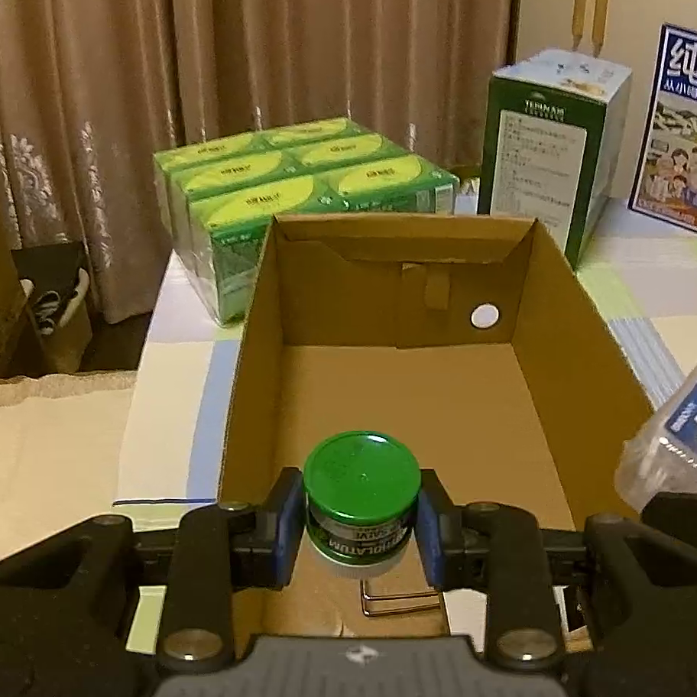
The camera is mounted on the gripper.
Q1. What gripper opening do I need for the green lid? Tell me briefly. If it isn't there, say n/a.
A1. Somewhere near 3 centimeters.

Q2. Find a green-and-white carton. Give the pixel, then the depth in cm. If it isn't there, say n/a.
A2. (552, 147), 53 centimeters

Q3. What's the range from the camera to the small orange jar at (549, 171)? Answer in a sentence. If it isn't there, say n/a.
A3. n/a

